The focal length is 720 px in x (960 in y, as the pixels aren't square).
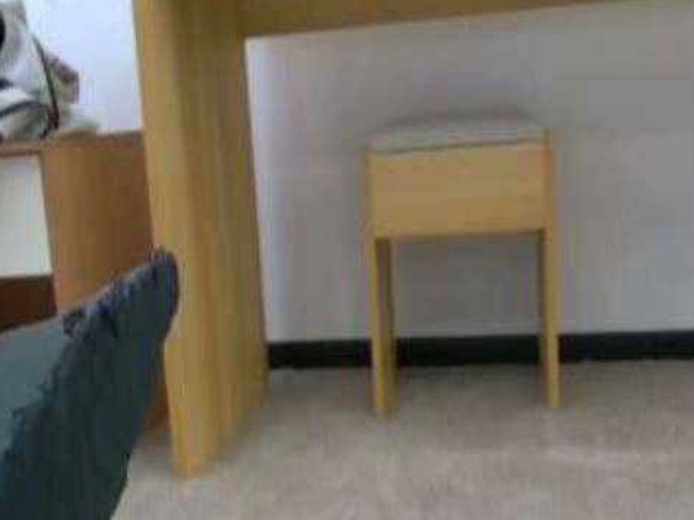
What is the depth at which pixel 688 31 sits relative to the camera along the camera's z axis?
4.509ft

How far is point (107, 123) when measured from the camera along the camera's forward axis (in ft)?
5.64

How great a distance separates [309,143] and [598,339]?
70.1cm

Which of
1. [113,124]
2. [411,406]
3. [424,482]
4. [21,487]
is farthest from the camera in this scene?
[113,124]

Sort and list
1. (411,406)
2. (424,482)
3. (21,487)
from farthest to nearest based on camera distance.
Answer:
(411,406)
(424,482)
(21,487)

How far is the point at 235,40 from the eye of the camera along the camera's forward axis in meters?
1.46

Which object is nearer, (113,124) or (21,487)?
(21,487)

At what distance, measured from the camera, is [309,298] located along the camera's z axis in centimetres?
161.7

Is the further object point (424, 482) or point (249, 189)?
point (249, 189)

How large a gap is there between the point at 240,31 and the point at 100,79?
1.375 feet

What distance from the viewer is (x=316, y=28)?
1.45m

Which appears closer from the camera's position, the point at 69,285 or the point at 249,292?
the point at 69,285

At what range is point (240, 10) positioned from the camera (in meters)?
1.49

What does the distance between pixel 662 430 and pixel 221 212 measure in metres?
0.84

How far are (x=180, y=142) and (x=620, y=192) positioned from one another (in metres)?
0.87

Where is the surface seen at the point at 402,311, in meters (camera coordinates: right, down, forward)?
(0.125, 0.084, 1.548)

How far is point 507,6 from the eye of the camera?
1.36 metres

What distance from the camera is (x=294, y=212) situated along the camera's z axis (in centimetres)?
160.9

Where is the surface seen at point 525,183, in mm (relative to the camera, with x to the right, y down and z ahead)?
(317, -102, 1236)

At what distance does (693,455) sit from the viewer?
1.06m

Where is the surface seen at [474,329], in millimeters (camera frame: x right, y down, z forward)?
(276, 111, 1512)

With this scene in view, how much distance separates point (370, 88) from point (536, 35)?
361 mm

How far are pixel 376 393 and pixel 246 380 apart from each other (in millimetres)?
271
